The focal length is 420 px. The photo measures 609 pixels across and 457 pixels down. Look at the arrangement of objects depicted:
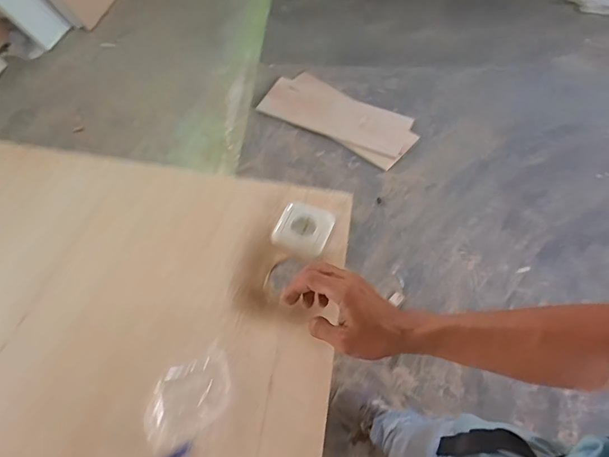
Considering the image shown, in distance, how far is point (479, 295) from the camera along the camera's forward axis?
1.44 m

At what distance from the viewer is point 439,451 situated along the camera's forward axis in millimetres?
560

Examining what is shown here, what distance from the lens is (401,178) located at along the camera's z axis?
67.93 inches

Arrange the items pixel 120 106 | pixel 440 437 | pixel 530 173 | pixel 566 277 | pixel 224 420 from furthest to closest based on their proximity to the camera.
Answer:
1. pixel 120 106
2. pixel 530 173
3. pixel 566 277
4. pixel 440 437
5. pixel 224 420

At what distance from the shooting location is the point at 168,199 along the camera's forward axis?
707 mm

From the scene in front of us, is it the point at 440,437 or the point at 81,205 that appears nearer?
the point at 440,437

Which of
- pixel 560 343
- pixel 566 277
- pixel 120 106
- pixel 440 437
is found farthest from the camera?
pixel 120 106

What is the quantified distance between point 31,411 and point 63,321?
12.7 centimetres

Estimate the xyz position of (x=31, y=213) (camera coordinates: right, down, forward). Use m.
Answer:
(-0.417, -0.024, 0.638)

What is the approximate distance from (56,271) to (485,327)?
0.60 meters

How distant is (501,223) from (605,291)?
418 millimetres

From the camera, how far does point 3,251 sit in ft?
2.00

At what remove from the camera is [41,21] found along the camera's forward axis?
6.618ft

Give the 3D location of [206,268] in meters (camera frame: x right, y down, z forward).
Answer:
(-0.166, 0.067, 0.711)

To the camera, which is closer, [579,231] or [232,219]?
[232,219]

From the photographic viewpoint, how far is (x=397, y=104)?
6.228 ft

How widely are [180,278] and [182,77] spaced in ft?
4.83

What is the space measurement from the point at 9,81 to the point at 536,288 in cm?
255.0

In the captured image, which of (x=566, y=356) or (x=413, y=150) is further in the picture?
(x=413, y=150)

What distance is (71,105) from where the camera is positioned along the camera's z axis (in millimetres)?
2019

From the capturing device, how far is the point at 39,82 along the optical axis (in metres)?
2.08

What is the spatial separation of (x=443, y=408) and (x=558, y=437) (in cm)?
30.8

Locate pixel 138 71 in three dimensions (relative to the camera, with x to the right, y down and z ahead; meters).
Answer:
(-0.769, -0.726, 1.932)
